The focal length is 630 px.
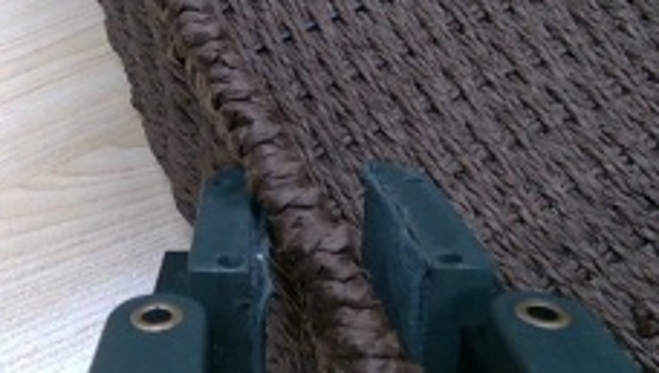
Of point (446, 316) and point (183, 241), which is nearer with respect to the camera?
point (446, 316)

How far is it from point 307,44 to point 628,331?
0.458ft

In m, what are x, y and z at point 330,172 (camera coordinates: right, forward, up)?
(0.000, 0.209, 0.005)

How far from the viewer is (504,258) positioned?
7.94 inches

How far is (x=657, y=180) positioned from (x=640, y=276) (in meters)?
0.036

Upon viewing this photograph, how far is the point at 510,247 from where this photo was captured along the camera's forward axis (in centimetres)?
20.4

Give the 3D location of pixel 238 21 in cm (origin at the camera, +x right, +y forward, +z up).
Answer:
(-3.5, 23.7, 6.3)

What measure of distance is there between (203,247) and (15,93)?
188mm

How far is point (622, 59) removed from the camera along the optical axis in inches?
9.60

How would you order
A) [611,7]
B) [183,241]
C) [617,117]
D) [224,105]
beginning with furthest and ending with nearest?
[611,7] > [617,117] > [183,241] > [224,105]

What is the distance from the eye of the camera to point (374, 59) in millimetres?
235

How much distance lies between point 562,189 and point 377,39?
0.274ft

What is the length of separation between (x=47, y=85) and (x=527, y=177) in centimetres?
17.9

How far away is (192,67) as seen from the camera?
10.7cm

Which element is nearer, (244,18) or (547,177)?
(547,177)

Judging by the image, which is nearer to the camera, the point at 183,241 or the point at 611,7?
the point at 183,241

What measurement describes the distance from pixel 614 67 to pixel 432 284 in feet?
0.639

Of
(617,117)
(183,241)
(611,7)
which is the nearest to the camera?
(183,241)

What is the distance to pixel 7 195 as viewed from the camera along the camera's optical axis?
0.209 m

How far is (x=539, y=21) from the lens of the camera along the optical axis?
249 mm

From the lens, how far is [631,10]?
25.7 centimetres

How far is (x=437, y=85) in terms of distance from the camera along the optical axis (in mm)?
230

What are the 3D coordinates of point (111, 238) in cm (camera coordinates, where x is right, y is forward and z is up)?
(-7.4, 20.5, -1.8)
